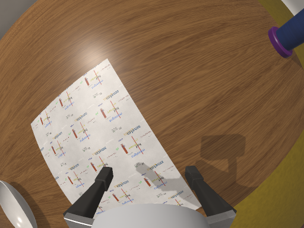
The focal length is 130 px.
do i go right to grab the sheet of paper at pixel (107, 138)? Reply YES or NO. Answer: NO.
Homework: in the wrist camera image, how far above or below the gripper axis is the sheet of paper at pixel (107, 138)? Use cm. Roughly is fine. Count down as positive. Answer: -2
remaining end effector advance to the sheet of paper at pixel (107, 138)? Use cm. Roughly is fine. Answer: 6
